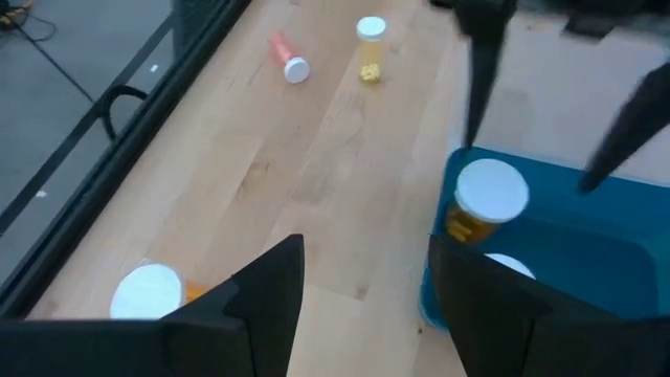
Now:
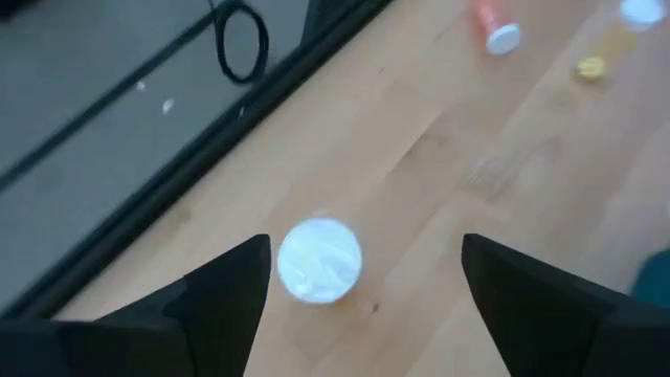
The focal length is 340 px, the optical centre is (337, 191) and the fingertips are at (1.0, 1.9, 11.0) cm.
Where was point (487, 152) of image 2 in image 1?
[304, 163]
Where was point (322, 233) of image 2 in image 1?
[149, 278]
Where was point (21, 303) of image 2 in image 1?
out of view
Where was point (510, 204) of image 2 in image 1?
[330, 200]
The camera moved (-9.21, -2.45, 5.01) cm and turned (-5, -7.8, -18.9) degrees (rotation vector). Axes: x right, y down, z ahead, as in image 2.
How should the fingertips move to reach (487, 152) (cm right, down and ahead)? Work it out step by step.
Match in image 1: (304, 163)
Lens distortion: small
With the camera's turn undone = (304, 163) rotated by (5, 7.8, 18.9) degrees = (365, 132)
Shift in x = 365 - 487 = -122 px
Pixels from centre = 365 - 337 = 28 px
Depth = (focal length * move right - pixels from centre * move ahead) / shift = (340 * (-9.21) - 28 * 5.01) / (-122) = (-3131.4 - 140.28) / (-122) = -3271.68 / (-122) = 26.8 cm
Right of the camera = (x - centre x) * depth / focal length = (487 - 337) * 26.8 / 340 = 11.8 cm
Down from the camera = (y - centre y) * depth / focal length = (152 - 191) * 26.8 / 340 = -3.1 cm
Offset = (right, down, depth) - fingertips = (11.8, -3.1, 26.8) - (1.0, 1.9, 11.0) = (10.8, -5.0, 15.8) cm
Between the fingers? no
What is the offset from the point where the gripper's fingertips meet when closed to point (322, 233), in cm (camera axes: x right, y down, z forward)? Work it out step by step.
Match in image 1: (149, 278)
Lens distortion: small
With the camera's turn undone = (149, 278) rotated by (5, 7.8, 18.9) degrees = (195, 190)
Shift in x = 195 - 322 = -127 px
Pixels from centre = 195 - 337 = -142 px
Depth = (focal length * move right - pixels from centre * move ahead) / shift = (340 * (-9.21) - (-142) * 5.01) / (-127) = (-3131.4 - (-711.42)) / (-127) = -2419.98 / (-127) = 19.1 cm
Right of the camera = (x - centre x) * depth / focal length = (322 - 337) * 19.1 / 340 = -0.8 cm
Down from the camera = (y - centre y) * depth / focal length = (233 - 191) * 19.1 / 340 = 2.4 cm
Offset = (right, down, depth) - fingertips = (-0.8, 2.4, 19.1) - (1.0, 1.9, 11.0) = (-1.8, 0.5, 8.1) cm
Between the fingers? no
